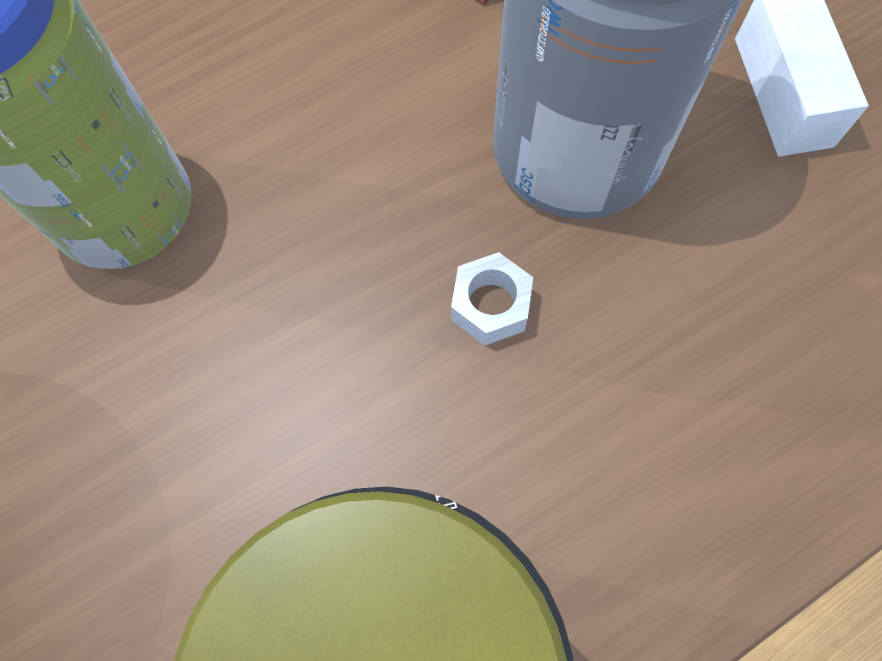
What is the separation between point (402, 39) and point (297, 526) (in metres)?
0.292

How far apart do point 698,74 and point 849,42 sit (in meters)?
0.170

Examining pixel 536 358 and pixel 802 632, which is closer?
pixel 536 358

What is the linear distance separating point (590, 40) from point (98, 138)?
17.2 centimetres

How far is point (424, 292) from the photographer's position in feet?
1.144

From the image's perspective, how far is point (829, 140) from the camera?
1.185ft

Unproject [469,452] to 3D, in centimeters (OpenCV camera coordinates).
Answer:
(1.2, 5.0, 32.5)

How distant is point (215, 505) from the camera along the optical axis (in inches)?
12.59

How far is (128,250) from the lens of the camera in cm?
33.6

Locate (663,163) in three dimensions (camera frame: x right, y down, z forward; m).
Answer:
(0.095, -0.072, 0.337)

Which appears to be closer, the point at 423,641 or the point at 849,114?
the point at 423,641

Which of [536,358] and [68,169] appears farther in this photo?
[536,358]

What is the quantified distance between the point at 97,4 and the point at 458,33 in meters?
0.186

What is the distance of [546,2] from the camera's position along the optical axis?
0.798 ft

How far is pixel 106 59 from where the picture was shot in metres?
0.273

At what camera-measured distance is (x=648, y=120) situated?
0.283m

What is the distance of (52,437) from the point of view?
33.0 centimetres

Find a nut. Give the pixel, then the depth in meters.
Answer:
(496, 276), 0.340 meters
